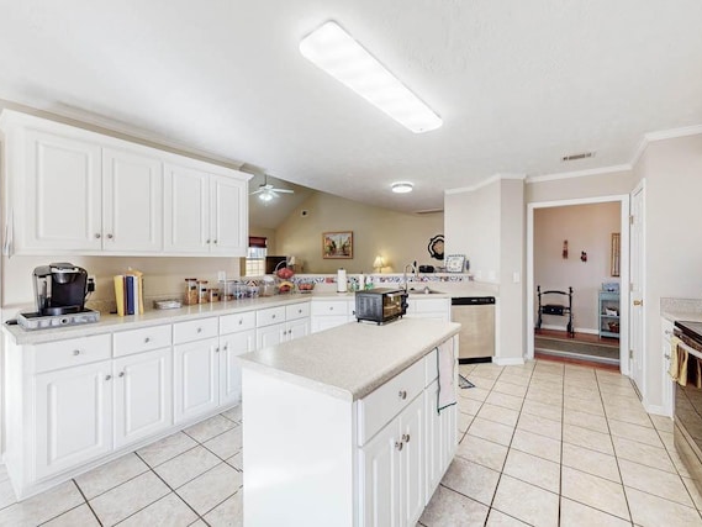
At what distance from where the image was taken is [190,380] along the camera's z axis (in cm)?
251

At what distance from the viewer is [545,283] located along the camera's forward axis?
19.1 ft

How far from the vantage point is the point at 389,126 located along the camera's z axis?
259 cm

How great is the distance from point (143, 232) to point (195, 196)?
55 cm

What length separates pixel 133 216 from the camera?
8.18 ft

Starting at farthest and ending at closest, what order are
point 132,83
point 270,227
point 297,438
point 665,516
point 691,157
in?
point 270,227 → point 691,157 → point 132,83 → point 665,516 → point 297,438

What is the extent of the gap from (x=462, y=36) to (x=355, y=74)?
0.58 meters

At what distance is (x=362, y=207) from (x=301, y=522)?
7.25 m

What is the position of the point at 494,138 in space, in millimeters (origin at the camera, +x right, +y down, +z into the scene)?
(1302, -1131, 2792)

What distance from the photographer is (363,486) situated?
108 centimetres

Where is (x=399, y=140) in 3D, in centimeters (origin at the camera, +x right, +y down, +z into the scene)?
(45, -114, 288)

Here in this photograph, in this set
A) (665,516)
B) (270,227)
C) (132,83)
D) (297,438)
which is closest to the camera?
(297,438)

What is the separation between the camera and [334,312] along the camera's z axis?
3764 mm

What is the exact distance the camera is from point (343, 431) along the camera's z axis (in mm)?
1083

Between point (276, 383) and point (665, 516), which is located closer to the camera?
point (276, 383)

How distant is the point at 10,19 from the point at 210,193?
158 cm

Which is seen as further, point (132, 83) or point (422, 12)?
point (132, 83)

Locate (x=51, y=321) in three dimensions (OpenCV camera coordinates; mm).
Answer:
(-1795, 348, 1954)

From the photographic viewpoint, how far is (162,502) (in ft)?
5.79

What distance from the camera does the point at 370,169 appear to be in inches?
151

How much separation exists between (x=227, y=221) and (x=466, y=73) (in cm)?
242

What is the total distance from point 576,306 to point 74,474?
6810mm

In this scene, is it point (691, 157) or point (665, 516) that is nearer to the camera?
point (665, 516)
